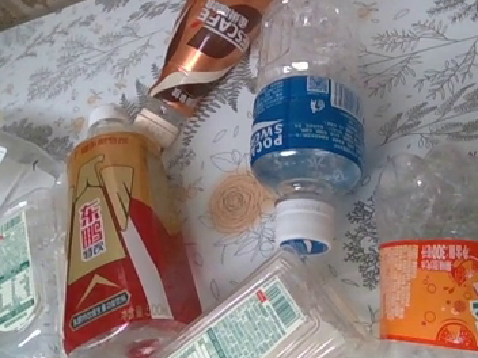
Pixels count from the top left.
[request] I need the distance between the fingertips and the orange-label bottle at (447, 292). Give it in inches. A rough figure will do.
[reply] 6 inches
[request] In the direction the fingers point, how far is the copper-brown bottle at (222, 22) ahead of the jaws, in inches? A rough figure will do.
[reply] 12 inches
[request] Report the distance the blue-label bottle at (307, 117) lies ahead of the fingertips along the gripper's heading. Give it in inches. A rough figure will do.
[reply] 7 inches
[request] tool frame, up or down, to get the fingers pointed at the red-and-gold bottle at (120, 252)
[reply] Down
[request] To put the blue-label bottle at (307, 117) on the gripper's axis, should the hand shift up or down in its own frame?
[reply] Down
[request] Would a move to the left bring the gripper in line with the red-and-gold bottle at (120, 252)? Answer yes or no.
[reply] Yes
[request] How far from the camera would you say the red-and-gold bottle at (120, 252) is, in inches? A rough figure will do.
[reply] 11 inches
